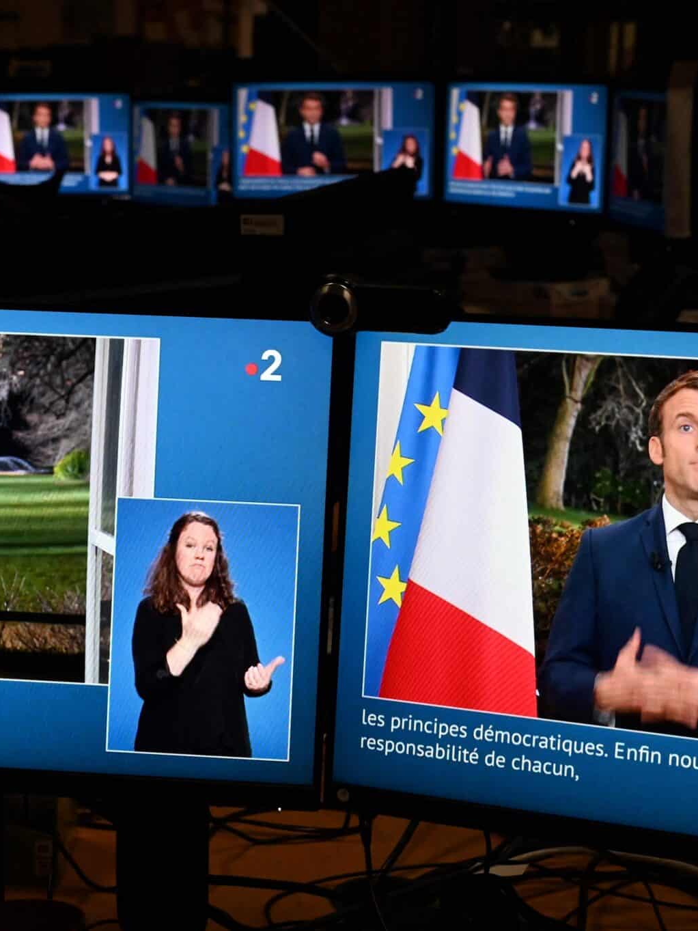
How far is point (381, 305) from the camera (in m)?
1.082
